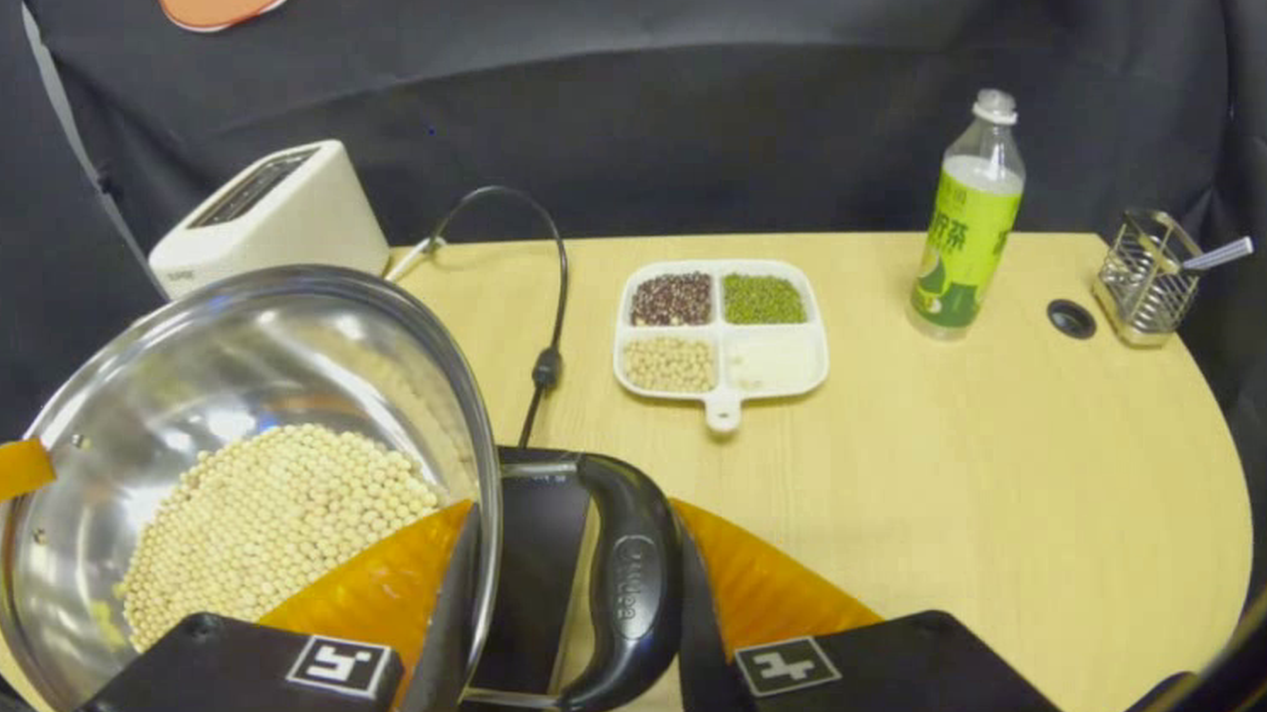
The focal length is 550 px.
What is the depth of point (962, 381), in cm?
32.6
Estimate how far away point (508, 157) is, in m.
0.65
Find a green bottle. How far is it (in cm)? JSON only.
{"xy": [985, 172], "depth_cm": 27.8}
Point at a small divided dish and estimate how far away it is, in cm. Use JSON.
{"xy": [766, 356], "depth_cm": 37.8}
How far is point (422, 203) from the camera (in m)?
0.71
